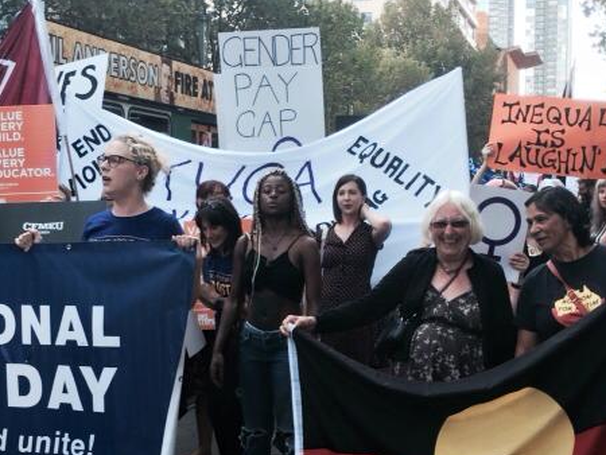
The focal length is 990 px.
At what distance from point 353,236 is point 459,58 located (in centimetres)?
5099

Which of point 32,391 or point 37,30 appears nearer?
point 32,391

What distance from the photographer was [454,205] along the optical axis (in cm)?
413

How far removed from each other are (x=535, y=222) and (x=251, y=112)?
4.10m

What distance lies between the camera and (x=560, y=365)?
11.8 ft

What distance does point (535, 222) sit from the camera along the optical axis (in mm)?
3990

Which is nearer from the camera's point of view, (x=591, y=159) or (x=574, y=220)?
(x=574, y=220)

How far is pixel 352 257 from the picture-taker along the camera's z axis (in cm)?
579

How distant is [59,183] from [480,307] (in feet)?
16.3

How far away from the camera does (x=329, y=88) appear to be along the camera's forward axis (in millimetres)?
35068

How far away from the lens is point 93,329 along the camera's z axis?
4.17 meters

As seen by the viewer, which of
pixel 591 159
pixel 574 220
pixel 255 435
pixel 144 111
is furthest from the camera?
pixel 144 111

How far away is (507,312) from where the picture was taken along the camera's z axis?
4088 mm

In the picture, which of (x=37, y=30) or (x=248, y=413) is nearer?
(x=248, y=413)

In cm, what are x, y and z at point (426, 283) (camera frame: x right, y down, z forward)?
(51, 23, 412)

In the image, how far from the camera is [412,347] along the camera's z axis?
13.4ft

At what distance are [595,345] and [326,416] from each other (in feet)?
3.36

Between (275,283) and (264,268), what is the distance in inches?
3.7

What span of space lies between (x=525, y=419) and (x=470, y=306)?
598 millimetres

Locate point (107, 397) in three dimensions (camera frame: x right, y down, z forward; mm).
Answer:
(-823, 715, 4128)

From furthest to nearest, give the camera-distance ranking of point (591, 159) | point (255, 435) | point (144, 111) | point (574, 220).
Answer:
point (144, 111)
point (591, 159)
point (255, 435)
point (574, 220)

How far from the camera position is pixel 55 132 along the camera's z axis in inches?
301

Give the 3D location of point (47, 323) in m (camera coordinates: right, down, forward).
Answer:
(-1.10, 0.42, 4.26)
